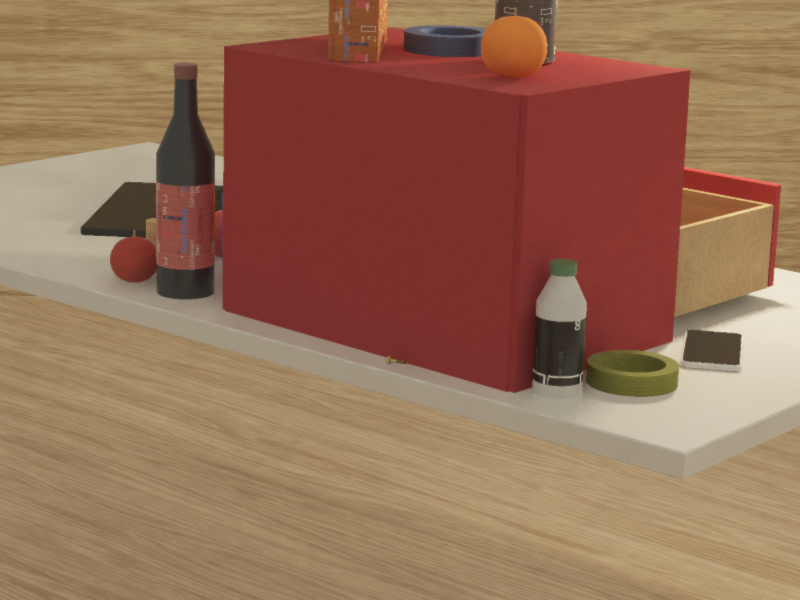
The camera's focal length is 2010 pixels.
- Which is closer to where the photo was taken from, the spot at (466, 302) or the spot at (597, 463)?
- the spot at (466, 302)
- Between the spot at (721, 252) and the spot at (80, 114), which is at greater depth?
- the spot at (80, 114)
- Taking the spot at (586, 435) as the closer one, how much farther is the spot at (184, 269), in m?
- 0.44 meters
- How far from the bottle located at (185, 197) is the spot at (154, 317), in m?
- 0.16 meters
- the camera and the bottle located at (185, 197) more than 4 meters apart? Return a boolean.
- false
